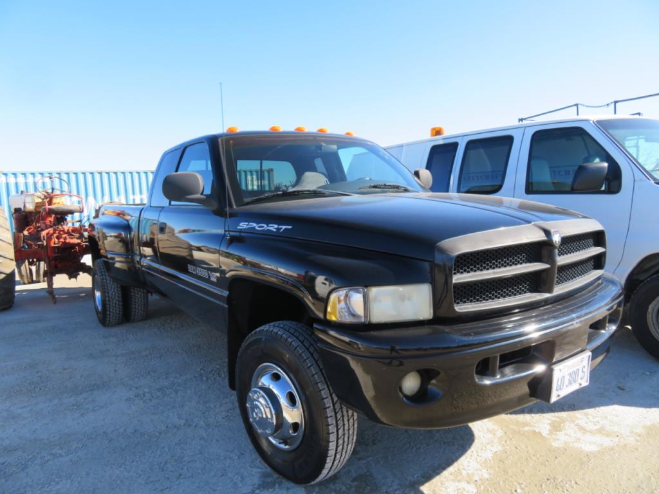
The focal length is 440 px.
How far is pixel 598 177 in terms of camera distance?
3367 mm

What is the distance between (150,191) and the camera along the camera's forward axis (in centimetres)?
414

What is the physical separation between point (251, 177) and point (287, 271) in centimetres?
110

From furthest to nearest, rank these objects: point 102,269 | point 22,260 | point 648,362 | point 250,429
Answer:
point 22,260
point 102,269
point 648,362
point 250,429

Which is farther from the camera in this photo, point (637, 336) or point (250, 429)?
point (637, 336)

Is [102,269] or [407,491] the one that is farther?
[102,269]

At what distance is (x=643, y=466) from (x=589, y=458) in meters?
0.25

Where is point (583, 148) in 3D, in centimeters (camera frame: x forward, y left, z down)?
(393, -227, -88)

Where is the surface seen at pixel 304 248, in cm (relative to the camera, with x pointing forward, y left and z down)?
(204, 12, 1)

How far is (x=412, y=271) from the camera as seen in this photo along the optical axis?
175cm

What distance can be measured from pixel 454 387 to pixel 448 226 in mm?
658

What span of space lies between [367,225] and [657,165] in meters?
3.05

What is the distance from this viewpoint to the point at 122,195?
44.8 ft

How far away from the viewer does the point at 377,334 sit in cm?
172

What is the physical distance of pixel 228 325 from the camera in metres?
2.60

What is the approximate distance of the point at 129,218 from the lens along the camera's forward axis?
428 cm

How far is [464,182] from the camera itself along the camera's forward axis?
4.93 metres

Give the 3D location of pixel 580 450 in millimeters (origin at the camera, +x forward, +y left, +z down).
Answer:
(2398, -1365, 1109)

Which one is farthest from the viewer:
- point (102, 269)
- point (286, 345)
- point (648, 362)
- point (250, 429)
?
point (102, 269)

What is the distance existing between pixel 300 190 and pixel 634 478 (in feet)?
7.65

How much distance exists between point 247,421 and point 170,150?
261cm

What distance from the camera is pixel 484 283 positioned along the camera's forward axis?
1.89 metres

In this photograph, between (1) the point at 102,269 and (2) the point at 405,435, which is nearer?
(2) the point at 405,435
